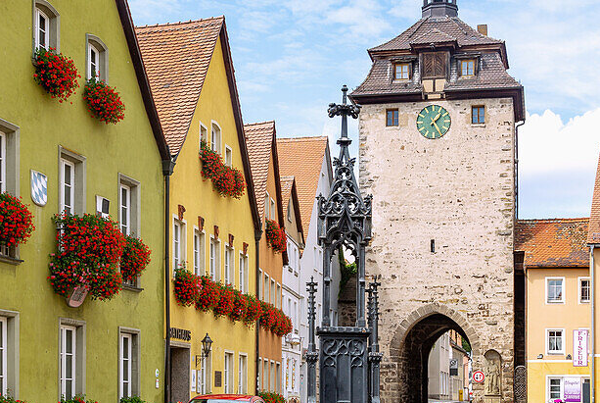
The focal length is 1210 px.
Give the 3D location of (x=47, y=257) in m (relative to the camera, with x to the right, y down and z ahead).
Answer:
(-4.42, 0.98, 21.04)

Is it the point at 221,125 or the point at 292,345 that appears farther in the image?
the point at 292,345

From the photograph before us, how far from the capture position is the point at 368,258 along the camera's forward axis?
59469 mm

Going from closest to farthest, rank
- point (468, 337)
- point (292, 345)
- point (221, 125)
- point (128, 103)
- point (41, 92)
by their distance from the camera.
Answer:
point (41, 92) < point (128, 103) < point (221, 125) < point (292, 345) < point (468, 337)

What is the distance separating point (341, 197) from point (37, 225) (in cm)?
1106

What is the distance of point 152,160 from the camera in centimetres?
2709

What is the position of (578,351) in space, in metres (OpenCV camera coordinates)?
(11.80, 6.34, 51.21)

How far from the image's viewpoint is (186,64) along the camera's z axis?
3175 cm

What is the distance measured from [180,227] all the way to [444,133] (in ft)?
105

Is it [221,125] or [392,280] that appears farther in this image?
[392,280]

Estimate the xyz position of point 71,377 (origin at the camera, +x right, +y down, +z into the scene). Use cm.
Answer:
(-421, 325, 2218)

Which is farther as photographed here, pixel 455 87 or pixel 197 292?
pixel 455 87

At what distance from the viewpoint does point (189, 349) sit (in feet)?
96.5

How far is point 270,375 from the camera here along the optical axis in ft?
139

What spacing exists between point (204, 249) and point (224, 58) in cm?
598

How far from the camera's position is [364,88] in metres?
60.7

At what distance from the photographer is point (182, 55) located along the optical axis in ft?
105

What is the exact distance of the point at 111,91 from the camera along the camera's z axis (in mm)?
23710

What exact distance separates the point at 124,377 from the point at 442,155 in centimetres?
3649

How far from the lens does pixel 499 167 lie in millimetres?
58554

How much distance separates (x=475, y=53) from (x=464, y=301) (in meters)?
12.2

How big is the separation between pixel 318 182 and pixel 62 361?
35871 millimetres

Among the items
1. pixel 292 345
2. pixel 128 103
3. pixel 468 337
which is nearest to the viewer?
pixel 128 103
